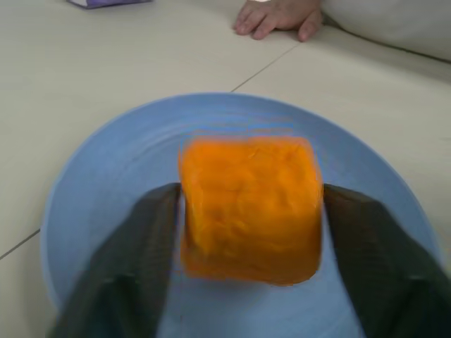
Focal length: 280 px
Q: What would you say the width of the fruit near <249, 205> is?
A: 4.4 cm
Q: Depth estimate for the fruit near <249, 205>, please.
A: 8.9 cm
